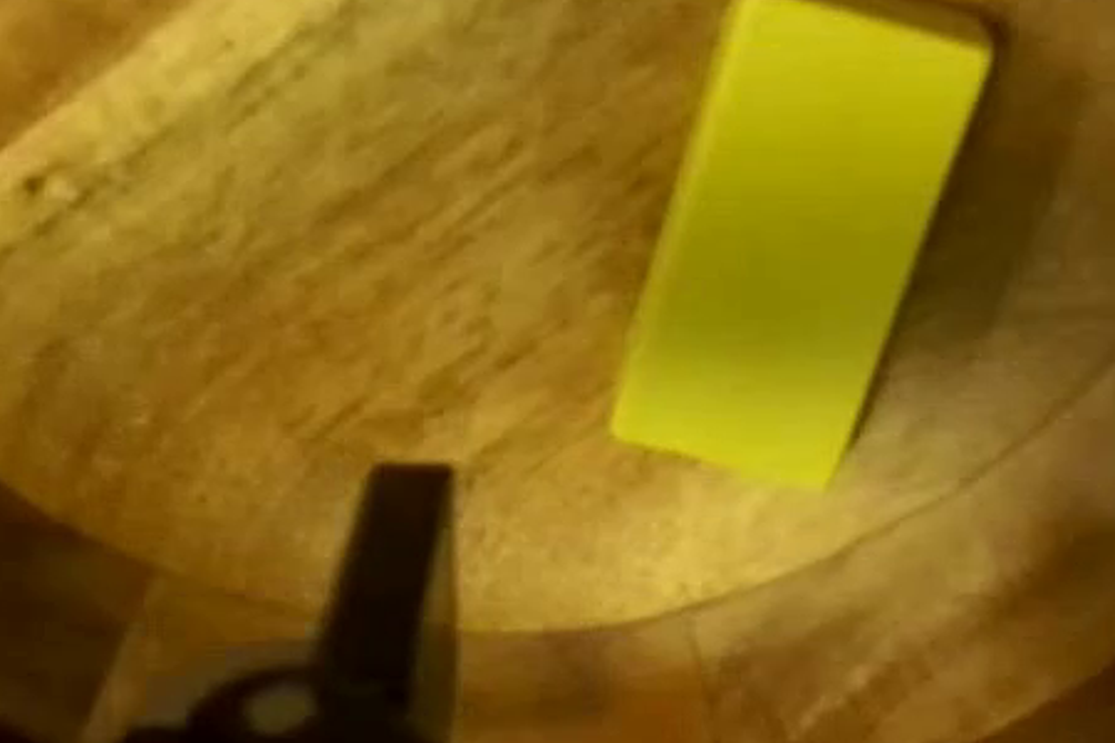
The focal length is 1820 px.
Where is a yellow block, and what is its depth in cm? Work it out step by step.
Position in the image: (851, 70)
Endpoints: (674, 191), (914, 263)
Apparent span = sqrt((914 - 674)^2 + (263 - 191)^2) = 251 px
Real span ≈ 2.9 cm
Depth = focal length * real span / apparent span = 1820 * 2.9 / 251 = 21.0 cm
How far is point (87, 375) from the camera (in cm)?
23.4
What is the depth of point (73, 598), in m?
0.24
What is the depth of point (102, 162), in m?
0.22
